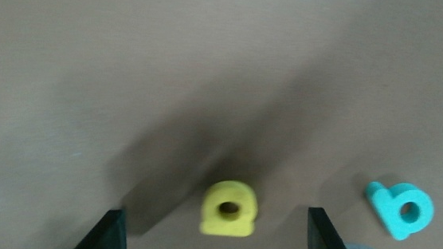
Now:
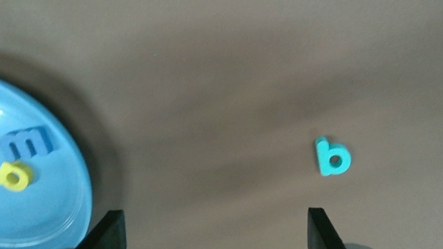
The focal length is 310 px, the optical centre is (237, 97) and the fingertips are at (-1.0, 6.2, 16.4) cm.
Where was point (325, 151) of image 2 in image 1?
[388, 202]
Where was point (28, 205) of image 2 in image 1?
out of view
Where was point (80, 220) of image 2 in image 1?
out of view
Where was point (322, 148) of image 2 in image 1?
[381, 199]
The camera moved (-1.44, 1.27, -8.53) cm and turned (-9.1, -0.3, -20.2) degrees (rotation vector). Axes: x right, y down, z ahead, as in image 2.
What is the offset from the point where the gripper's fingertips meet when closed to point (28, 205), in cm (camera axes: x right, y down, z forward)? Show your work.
In image 1: out of view, so can't triangulate
Depth ≈ 27.0 cm
Right of the camera ≈ -18.5 cm
Down from the camera ≈ 9.5 cm
From the fingertips = (right, down, depth) - fingertips = (-18.5, 9.5, 27.0) - (-1.0, 6.2, 16.4) = (-17.5, 3.3, 10.6) cm
Would closing now pinch that exact spot? no
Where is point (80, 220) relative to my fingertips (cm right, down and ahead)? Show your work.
In image 1: out of view, so can't triangulate
Depth ≈ 25.7 cm
Right of the camera = (x - centre x) · depth / focal length = (80 - 237) · 25.7 / 310 = -13.0 cm
Down from the camera = (y - centre y) · depth / focal length = (220 - 97) · 25.7 / 310 = 10.2 cm
From the fingertips = (right, down, depth) - fingertips = (-13.0, 10.2, 25.7) - (-1.0, 6.2, 16.4) = (-12.0, 4.0, 9.3) cm
Would closing now pinch that exact spot? no
